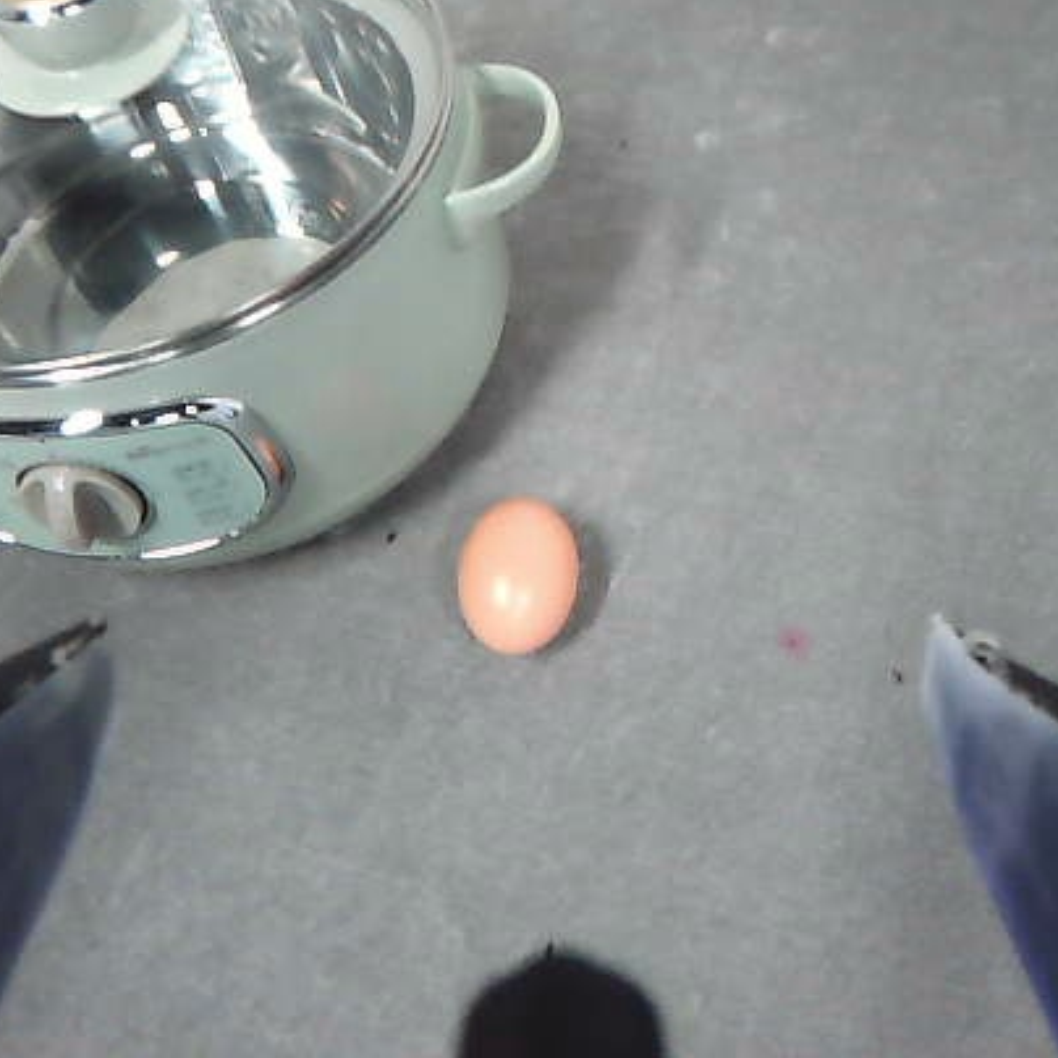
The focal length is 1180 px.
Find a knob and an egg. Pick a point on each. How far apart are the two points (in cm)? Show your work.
Knob: pixel (87, 506), depth ≈ 38.0 cm
Egg: pixel (517, 572), depth ≈ 40.8 cm
Difference in the image plane ≈ 13.9 cm
Depth difference = 40.8 - 38.0 = 2.8 cm
Straight-line distance = √(difference in the image plane² + depth difference²) = √(13.9² + 2.8²) = 14.2 cm
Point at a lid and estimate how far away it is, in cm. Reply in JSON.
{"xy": [127, 140], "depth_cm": 49.6}
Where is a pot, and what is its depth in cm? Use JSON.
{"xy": [140, 218], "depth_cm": 51.9}
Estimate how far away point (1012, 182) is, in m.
0.529
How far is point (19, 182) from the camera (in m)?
0.483
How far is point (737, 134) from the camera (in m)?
0.568
